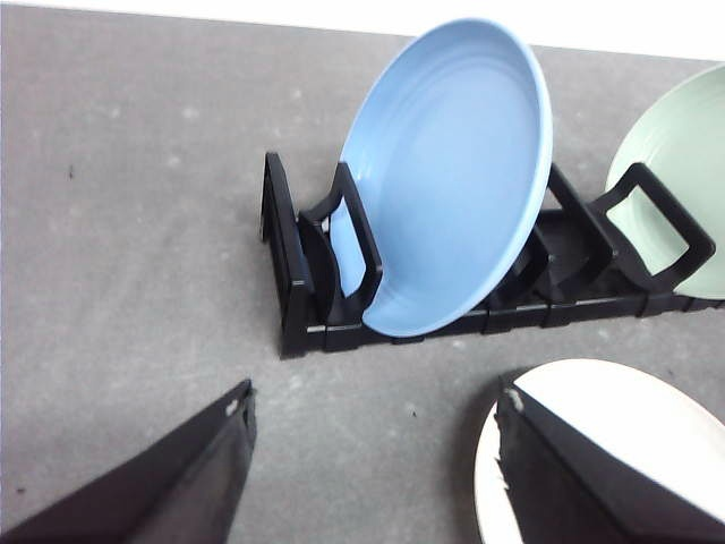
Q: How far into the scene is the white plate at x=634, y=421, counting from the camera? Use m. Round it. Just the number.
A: 0.36
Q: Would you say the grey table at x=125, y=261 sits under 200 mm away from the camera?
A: no
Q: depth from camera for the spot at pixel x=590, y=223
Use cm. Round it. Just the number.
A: 39
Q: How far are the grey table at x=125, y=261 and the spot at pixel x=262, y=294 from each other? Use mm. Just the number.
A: 99
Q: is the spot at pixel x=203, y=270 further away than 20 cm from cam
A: yes
